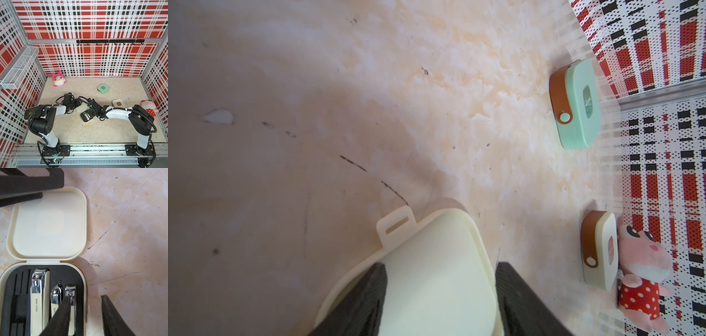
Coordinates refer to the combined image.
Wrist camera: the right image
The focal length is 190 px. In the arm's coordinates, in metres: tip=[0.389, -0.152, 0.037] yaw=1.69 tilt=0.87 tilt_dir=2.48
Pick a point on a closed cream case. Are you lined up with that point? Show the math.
Closed cream case: pixel (599, 249)
Going straight down, the gripper lands at: (416, 260)
Error right in the picture ~ 0.310 m
Error up in the picture ~ -0.049 m (as if seen from straight overhead; perspective puts the point's pixel above the landing spot)
Picture right, in the arm's axes = (cos(yaw), sin(yaw)) = (cos(1.69), sin(1.69)) = (-0.119, 0.993)
Picture up, in the arm's axes = (-sin(yaw), cos(yaw)) = (-0.993, -0.119)
Move = error right * picture right + error up * picture up = 0.310 * (-0.119, 0.993) + (-0.049) * (-0.993, -0.119) = (0.012, 0.314) m
Goal = tip + move = (0.389, -0.152) + (0.012, 0.314) = (0.401, 0.162) m
Length of the move = sqrt(0.012**2 + 0.314**2) = 0.314 m
Lined up (within 0.02 m)? 0.314 >= 0.02, so no
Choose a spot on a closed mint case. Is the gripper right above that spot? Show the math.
Closed mint case: pixel (577, 108)
Going straight down, the gripper lands at: (416, 260)
Error right in the picture ~ 0.213 m
Error up in the picture ~ 0.131 m
Picture right, in the arm's axes = (cos(yaw), sin(yaw)) = (cos(1.69), sin(1.69)) = (-0.119, 0.993)
Picture up, in the arm's axes = (-sin(yaw), cos(yaw)) = (-0.993, -0.119)
Move = error right * picture right + error up * picture up = 0.213 * (-0.119, 0.993) + 0.131 * (-0.993, -0.119) = (-0.155, 0.196) m
Goal = tip + move = (0.389, -0.152) + (-0.155, 0.196) = (0.234, 0.044) m
Length of the move = sqrt((-0.155)**2 + 0.196**2) = 0.250 m
Lined up (within 0.02 m)? 0.250 >= 0.02, so no
